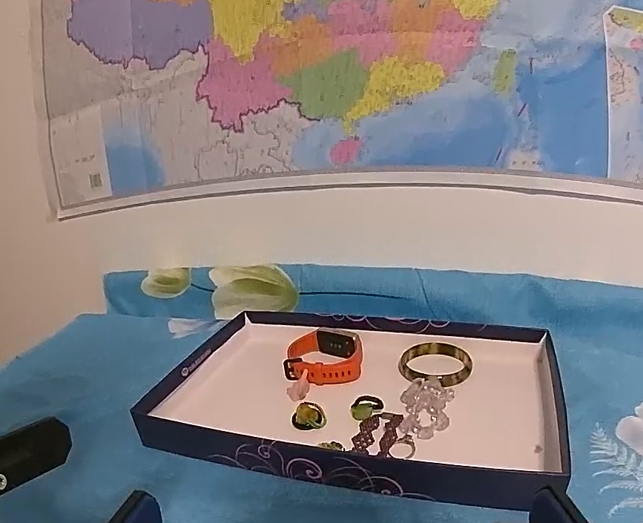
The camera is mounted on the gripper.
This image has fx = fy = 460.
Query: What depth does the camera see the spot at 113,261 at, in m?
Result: Approx. 0.664 m.
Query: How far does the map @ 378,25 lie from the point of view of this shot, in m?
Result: Approx. 0.436 m.
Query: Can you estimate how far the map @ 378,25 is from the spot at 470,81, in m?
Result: Approx. 0.112 m.
